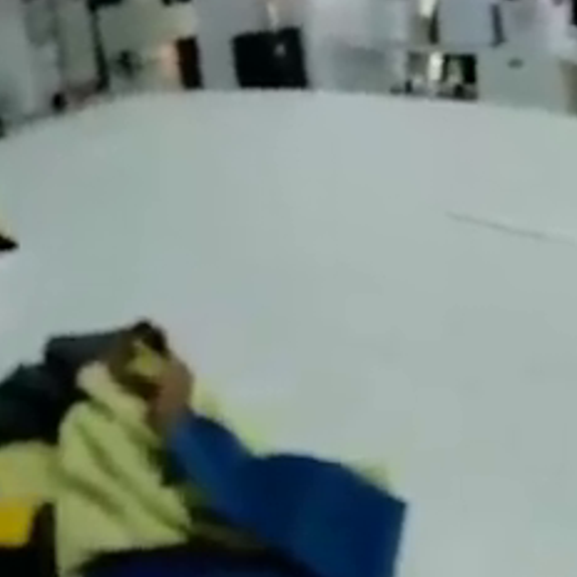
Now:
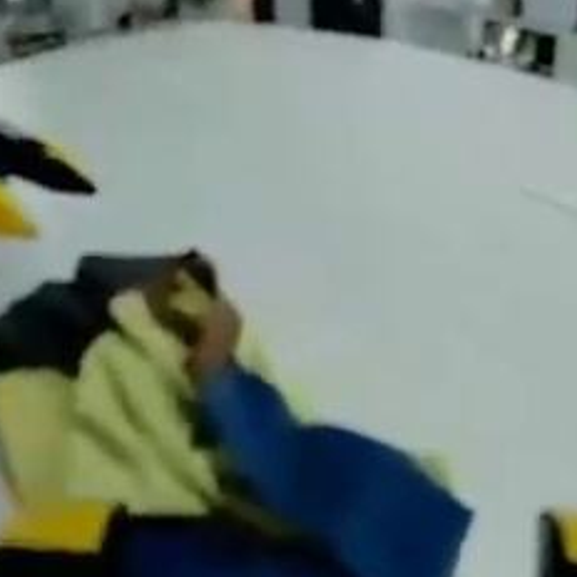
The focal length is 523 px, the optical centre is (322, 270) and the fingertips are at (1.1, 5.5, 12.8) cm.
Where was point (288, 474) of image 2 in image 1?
[248, 498]
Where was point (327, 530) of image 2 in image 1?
[284, 539]
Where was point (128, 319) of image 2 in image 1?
[94, 387]
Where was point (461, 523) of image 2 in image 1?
[397, 515]
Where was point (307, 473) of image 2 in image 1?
[263, 495]
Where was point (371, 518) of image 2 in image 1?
[321, 523]
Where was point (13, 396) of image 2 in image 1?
[7, 469]
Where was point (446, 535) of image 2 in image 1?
[386, 527]
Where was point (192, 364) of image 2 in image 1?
[152, 416]
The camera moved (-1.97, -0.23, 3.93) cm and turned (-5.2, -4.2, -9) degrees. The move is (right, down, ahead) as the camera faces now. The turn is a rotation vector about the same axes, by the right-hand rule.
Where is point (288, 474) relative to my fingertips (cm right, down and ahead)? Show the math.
Same point in image 1: (248, 498)
Lens distortion: too large to triangulate
Depth ≈ 19.8 cm
Right of the camera ≈ -1.3 cm
Down from the camera ≈ 8.2 cm
Offset = (right, down, depth) - fingertips = (-1.3, 8.2, 19.8) - (1.1, 5.5, 12.8) = (-2.4, 2.7, 7.0) cm
Is that point where the fingertips would close? no
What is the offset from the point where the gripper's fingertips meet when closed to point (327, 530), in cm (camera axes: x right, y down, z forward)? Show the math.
Same point in image 1: (284, 539)
Lens distortion: too large to triangulate
Depth ≈ 16.9 cm
Right of the camera ≈ 0.2 cm
Down from the camera ≈ 9.2 cm
Offset = (right, down, depth) - fingertips = (0.2, 9.2, 16.9) - (1.1, 5.5, 12.8) = (-0.9, 3.7, 4.1) cm
Is that point where the fingertips would close? no
